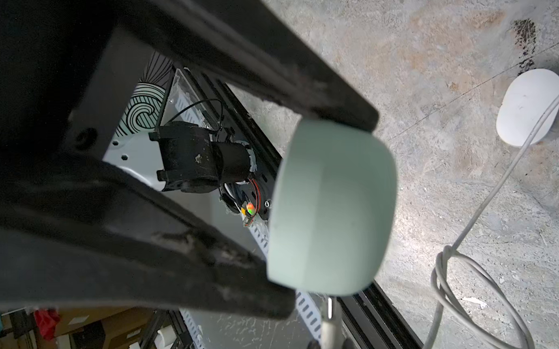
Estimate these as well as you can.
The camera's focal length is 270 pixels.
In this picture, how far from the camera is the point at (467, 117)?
9.9 inches.
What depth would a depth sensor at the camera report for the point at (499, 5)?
9.2 inches.
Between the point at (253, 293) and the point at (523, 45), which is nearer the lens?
The point at (253, 293).
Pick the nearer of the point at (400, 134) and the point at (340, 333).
The point at (340, 333).
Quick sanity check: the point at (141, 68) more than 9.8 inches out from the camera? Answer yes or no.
No.
